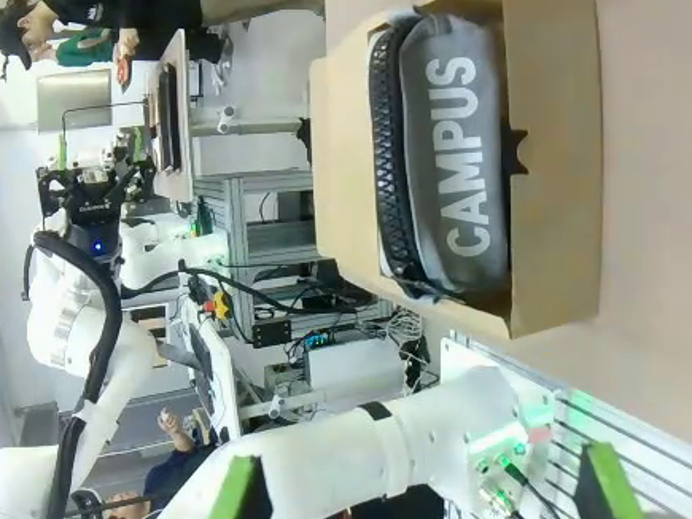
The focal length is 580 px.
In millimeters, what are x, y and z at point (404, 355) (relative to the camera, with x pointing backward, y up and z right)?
(-2468, -420, 256)

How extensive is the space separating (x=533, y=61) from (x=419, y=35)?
0.094 meters

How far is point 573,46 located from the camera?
13.49 inches

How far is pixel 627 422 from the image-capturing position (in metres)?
0.535

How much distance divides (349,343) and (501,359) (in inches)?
68.85

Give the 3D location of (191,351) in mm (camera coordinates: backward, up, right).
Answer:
(-2999, -483, -841)

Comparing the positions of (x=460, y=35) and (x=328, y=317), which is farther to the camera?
(x=328, y=317)

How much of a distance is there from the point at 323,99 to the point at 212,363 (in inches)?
80.06

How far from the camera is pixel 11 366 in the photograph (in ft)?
14.608

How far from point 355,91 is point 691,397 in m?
0.384

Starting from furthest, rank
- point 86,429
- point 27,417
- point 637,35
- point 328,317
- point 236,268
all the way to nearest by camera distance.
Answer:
1. point 27,417
2. point 328,317
3. point 236,268
4. point 86,429
5. point 637,35

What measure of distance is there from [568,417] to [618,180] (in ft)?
1.160

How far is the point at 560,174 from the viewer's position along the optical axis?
0.351m

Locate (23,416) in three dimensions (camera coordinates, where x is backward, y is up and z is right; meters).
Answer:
(-4.549, -1.360, -2.995)

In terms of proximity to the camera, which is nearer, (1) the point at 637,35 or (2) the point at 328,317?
(1) the point at 637,35

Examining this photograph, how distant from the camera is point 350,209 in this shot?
0.575 meters

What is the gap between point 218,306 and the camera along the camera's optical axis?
7.266 feet

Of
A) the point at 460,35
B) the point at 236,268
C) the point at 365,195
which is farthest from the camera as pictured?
the point at 236,268

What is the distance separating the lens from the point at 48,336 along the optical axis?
693 millimetres

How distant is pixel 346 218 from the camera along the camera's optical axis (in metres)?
0.591

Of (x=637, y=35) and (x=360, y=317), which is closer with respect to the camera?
(x=637, y=35)

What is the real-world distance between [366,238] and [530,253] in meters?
0.215

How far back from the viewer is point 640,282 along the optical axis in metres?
0.351
